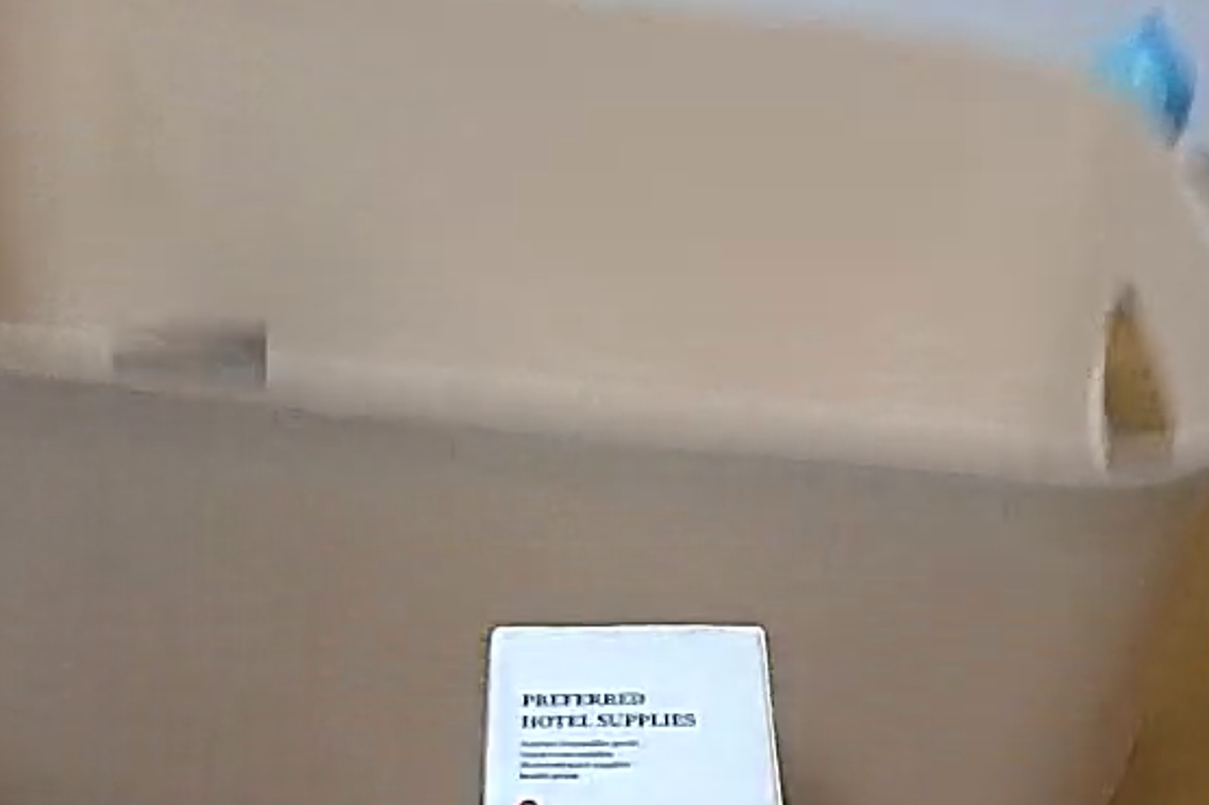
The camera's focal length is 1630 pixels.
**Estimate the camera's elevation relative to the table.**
22.3 cm

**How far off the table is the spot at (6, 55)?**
10.3 cm

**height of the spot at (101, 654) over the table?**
7.4 cm

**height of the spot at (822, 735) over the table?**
7.7 cm

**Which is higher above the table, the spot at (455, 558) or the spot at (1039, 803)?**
the spot at (455, 558)

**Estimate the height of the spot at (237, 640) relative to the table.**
8.2 cm

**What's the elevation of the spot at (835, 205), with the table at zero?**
8.0 cm

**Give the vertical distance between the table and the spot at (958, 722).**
8.1 cm

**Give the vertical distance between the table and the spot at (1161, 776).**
0.0 cm

